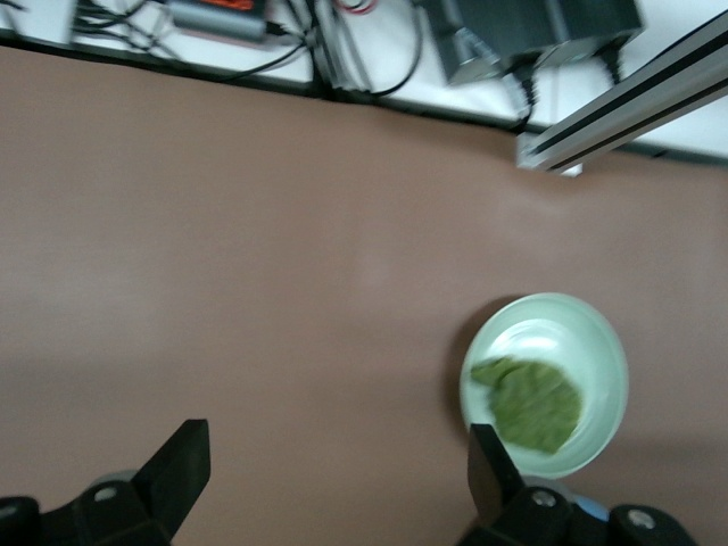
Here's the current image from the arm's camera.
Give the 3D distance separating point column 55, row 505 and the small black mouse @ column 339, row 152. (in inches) This image doesn't seem to have a small black mouse in it.
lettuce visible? yes
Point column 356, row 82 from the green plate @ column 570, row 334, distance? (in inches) 14.5 inches
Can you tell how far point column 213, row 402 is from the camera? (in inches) 17.0 inches
